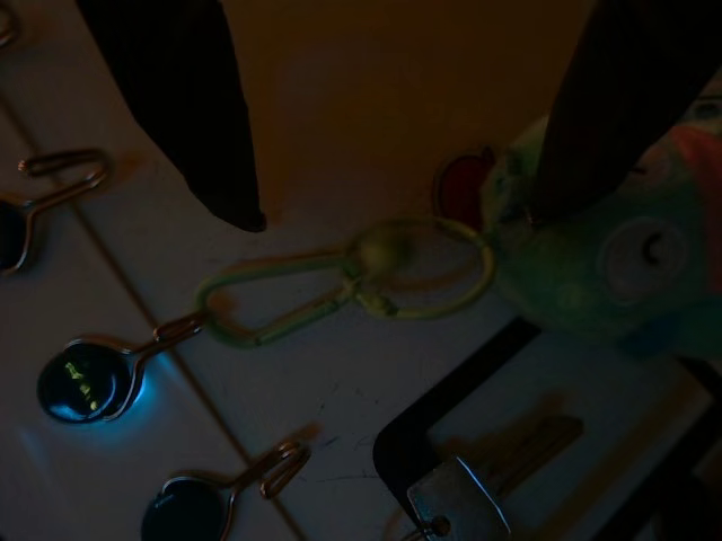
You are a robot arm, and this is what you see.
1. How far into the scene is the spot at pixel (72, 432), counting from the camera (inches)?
4.3in.
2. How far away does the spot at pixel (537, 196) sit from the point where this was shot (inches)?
3.7in.
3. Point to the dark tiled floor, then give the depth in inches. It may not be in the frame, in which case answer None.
None
